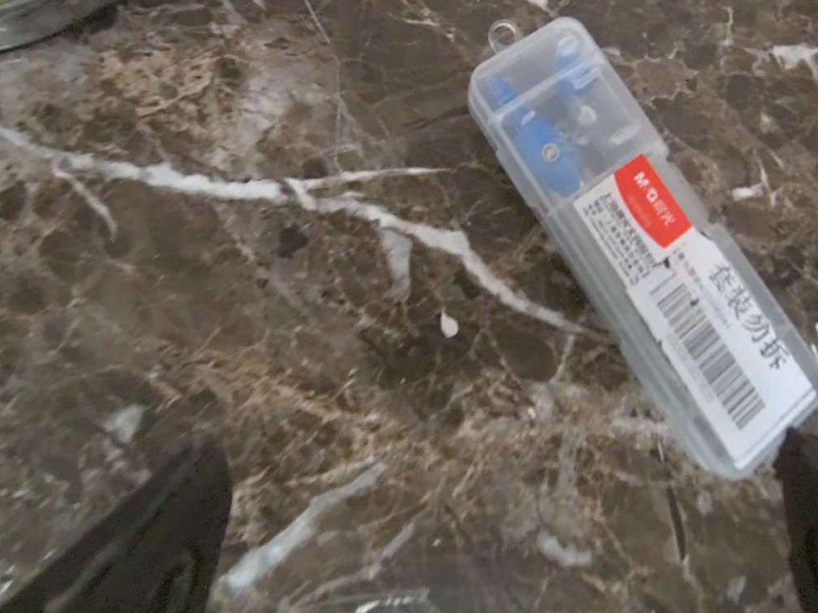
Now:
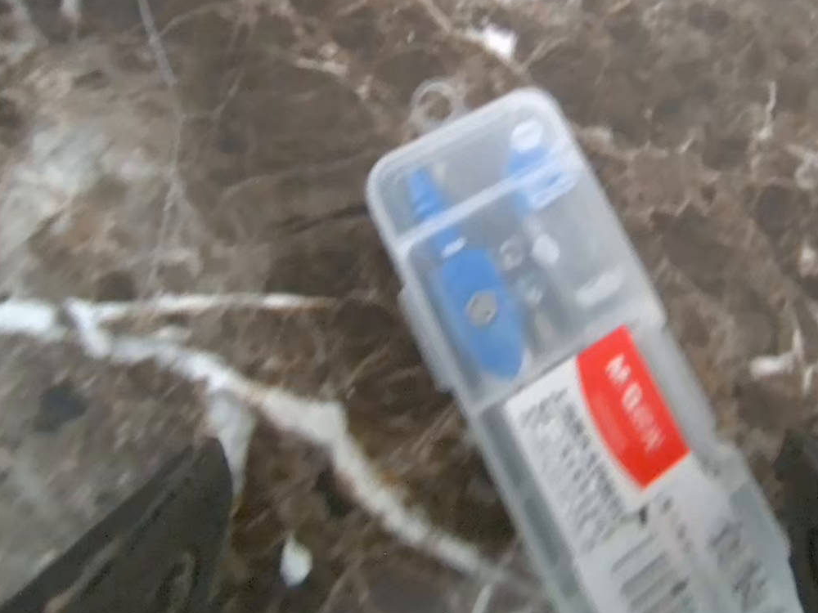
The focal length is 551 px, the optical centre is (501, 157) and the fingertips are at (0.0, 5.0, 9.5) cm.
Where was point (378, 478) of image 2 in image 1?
[493, 273]
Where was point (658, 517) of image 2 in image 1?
[676, 264]
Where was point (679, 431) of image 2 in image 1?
[685, 213]
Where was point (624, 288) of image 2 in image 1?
[640, 133]
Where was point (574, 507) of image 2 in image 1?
[623, 259]
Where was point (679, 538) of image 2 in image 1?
[691, 275]
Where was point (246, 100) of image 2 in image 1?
[377, 49]
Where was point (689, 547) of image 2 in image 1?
[698, 280]
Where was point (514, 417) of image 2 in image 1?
[579, 210]
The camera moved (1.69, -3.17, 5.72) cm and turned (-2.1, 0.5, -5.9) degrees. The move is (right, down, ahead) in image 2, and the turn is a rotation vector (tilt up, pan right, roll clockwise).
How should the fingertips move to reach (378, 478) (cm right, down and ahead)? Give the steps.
In image 1: (493, 273)
Lens distortion: small
Corrected for the turn = (493, 273) rotated by (2.1, -0.5, 5.9) degrees = (478, 250)
Disparity in y = 250 − 478 = -228 px
Pixels from centre = 250 − 157 = 93 px
Depth = (focal length × move down − pixels from centre × move ahead) / disparity = (551 × (-3.17) − 93 × 5.72) / (-228) = (-1746.67 − 531.96) / (-228) = -2278.63 / (-228) = 10.0 cm
Right of the camera ≈ -2.2 cm
Down from the camera ≈ 5.5 cm
Offset = (right, down, depth) − fingertips = (-2.2, 5.5, 10.0) − (0.0, 5.0, 9.5) = (-2.2, 0.5, 0.5) cm
Between the fingers? maybe
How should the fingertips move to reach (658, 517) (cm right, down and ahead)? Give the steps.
In image 1: (676, 264)
Lens distortion: small
Corrected for the turn = (676, 264) rotated by (2.1, -0.5, 5.9) degrees = (659, 260)
Disparity in y = 260 − 517 = -257 px
Pixels from centre = 260 − 157 = 103 px
Depth = (focal length × move down − pixels from centre × move ahead) / disparity = (551 × (-3.17) − 103 × 5.72) / (-257) = (-1746.67 − 589.16) / (-257) = -2335.83 / (-257) = 9.1 cm
Right of the camera ≈ 2.6 cm
Down from the camera ≈ 5.6 cm
Offset = (right, down, depth) − fingertips = (2.6, 5.6, 9.1) − (0.0, 5.0, 9.5) = (2.6, 0.6, -0.4) cm
Between the fingers? maybe
